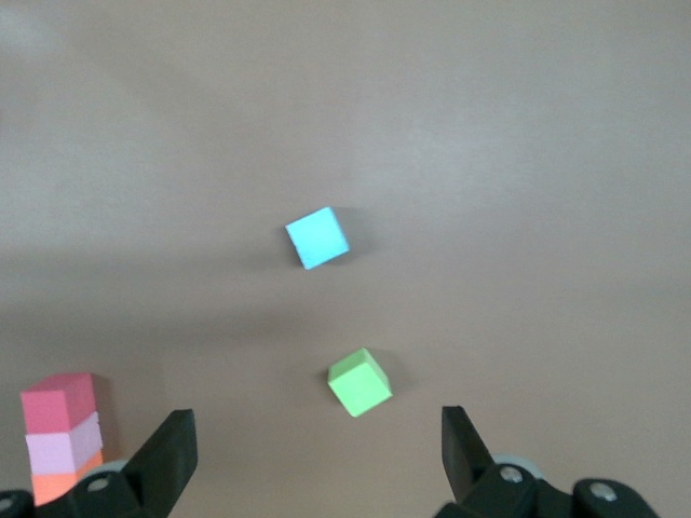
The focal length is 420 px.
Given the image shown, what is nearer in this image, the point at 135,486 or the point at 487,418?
the point at 135,486

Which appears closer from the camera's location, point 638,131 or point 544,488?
point 544,488

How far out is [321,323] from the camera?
0.601 meters

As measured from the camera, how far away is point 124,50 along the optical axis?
21.69 inches

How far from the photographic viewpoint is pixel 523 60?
1.797 ft

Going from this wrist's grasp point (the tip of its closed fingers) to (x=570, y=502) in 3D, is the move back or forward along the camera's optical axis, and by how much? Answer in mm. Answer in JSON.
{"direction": "back", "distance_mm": 64}

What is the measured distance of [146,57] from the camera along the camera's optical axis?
0.552 metres

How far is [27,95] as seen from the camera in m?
0.560

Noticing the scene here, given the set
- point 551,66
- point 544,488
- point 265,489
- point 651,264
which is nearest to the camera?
point 544,488

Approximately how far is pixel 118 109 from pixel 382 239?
0.401 metres

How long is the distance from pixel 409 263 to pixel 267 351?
0.241 metres

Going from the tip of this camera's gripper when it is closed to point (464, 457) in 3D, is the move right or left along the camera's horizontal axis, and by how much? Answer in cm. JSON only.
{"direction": "right", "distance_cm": 4.4}

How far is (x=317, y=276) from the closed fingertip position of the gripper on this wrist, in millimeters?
430

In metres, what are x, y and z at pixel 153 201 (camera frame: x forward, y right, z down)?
(0.578, -0.270, -0.083)

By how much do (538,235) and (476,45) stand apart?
26.8 cm

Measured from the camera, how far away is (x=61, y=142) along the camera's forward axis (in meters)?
0.568

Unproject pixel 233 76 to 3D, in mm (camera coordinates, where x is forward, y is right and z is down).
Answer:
(554, -152, -246)

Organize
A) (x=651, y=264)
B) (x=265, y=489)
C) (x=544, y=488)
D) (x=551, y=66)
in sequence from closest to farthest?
(x=544, y=488) → (x=551, y=66) → (x=651, y=264) → (x=265, y=489)

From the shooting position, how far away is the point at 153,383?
24.29 inches

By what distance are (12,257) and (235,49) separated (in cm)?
43.3

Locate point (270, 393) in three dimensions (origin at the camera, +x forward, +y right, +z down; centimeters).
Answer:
(61.8, -11.5, 19.7)

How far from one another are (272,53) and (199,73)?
102 mm

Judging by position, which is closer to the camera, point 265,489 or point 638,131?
point 638,131

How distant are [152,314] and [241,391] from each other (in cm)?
17.0

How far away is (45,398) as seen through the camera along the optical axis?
0.552 m

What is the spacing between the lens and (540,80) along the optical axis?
0.551m

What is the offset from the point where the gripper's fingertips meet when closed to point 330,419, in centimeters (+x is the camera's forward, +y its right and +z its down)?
(45.9, -1.5, 17.7)
